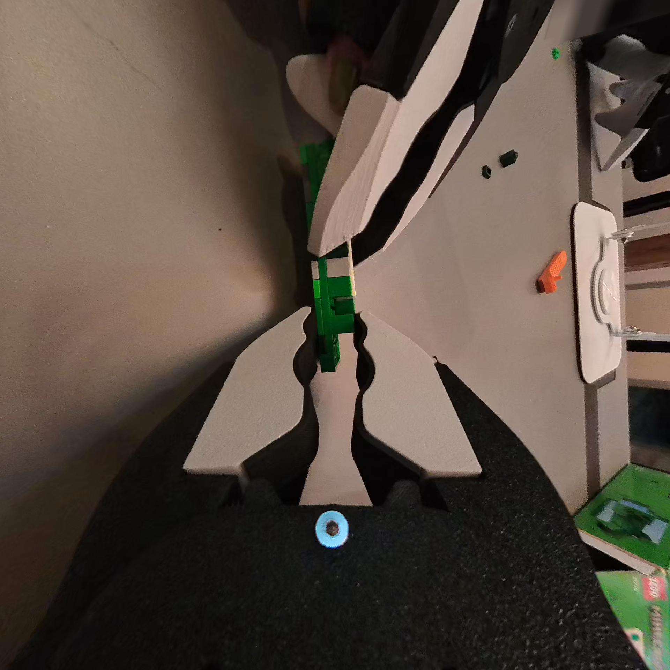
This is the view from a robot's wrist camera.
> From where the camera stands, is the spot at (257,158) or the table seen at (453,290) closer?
The spot at (257,158)
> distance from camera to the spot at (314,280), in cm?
~12.5 centimetres
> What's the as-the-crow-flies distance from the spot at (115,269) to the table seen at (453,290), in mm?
~204 millimetres
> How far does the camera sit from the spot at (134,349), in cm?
~10.7 centimetres
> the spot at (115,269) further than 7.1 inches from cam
No
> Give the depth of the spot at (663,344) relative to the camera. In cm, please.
~109.6 centimetres
